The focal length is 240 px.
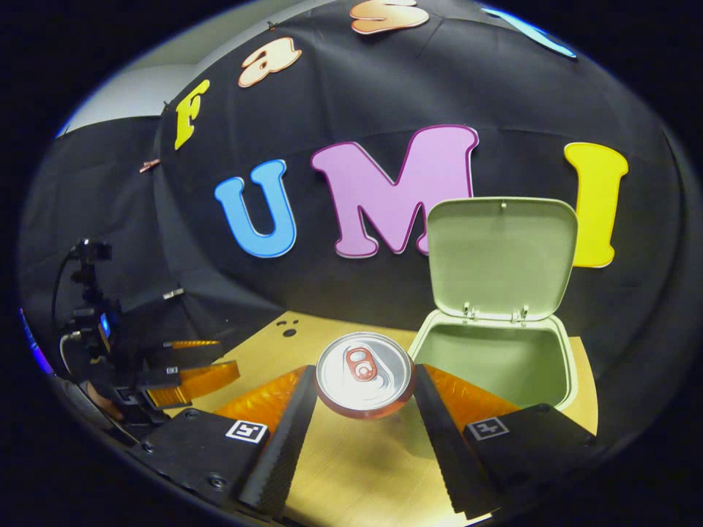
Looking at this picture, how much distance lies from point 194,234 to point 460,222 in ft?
2.88

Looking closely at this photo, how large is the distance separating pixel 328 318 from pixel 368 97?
0.76 meters

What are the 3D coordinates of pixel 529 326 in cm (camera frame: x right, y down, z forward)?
(24.7, 9.7, 24.9)

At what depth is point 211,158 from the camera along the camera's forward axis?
57.3 cm

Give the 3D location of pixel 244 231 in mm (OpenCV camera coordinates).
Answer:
(-335, -114, 676)

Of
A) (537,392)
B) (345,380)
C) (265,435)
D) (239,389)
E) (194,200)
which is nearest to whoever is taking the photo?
(265,435)

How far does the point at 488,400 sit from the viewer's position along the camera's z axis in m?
0.08

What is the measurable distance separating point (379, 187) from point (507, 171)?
0.825 feet

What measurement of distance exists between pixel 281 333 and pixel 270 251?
0.35m

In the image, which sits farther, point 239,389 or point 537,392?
point 239,389

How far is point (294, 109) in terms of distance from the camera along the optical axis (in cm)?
43.2

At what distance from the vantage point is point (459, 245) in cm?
26.7

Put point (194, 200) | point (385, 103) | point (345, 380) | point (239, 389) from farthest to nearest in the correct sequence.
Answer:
point (194, 200) > point (239, 389) > point (385, 103) > point (345, 380)

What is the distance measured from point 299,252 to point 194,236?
0.47m

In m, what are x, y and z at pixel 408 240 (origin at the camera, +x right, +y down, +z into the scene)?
(0.119, -0.056, 0.485)

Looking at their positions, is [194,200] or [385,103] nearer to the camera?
[385,103]

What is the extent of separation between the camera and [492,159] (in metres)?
0.32

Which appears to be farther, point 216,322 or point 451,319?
point 216,322

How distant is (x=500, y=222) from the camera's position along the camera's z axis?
0.23m

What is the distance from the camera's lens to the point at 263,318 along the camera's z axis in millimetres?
944

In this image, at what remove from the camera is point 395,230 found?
1.593ft

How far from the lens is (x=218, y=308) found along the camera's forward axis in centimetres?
91.8

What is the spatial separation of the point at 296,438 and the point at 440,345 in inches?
13.29
